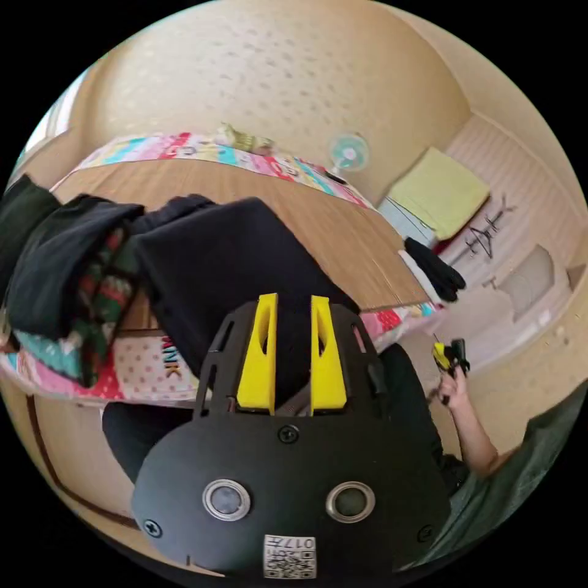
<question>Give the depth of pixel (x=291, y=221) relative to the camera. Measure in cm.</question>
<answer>57.7</answer>
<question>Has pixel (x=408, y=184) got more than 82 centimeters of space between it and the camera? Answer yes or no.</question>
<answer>yes</answer>
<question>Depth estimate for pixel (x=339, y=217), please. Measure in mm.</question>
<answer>800</answer>
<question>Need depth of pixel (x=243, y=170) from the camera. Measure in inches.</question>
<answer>28.6</answer>
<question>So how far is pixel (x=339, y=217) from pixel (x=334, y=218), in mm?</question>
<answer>60</answer>
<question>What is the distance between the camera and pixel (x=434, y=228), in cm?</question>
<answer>158.5</answer>
